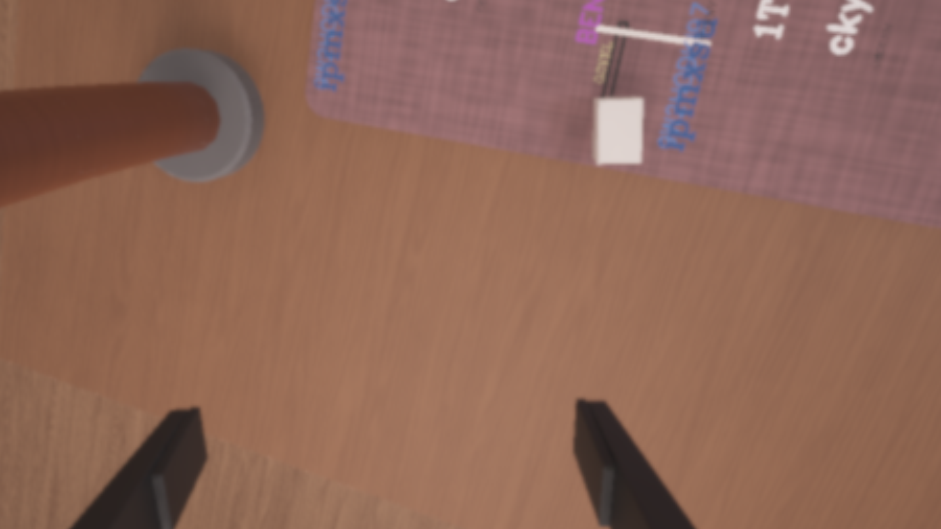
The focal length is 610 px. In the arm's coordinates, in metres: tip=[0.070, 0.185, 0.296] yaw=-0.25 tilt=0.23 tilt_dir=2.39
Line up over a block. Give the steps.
Block: pixel (617, 130)
Spot straight below the gripper: (486, 211)
Error right in the picture ≈ 0.077 m
Error up in the picture ≈ 0.056 m
Picture right, in the arm's axes = (cos(yaw), sin(yaw)) = (cos(-0.25), sin(-0.25)) = (0.969, -0.247)
Picture up, in the arm's axes = (-sin(yaw), cos(yaw)) = (0.247, 0.969)
Move = error right × picture right + error up × picture up = 0.077 × (0.969, -0.247) + 0.056 × (0.247, 0.969) = (0.088, 0.035) m
Goal = tip + move = (0.070, 0.185) + (0.088, 0.035) = (0.158, 0.220) m
Length of the move = √(0.088² + 0.035²) = 0.095 m
Lined up before moving (within 0.02 m)? 0.095 ≥ 0.02, so no
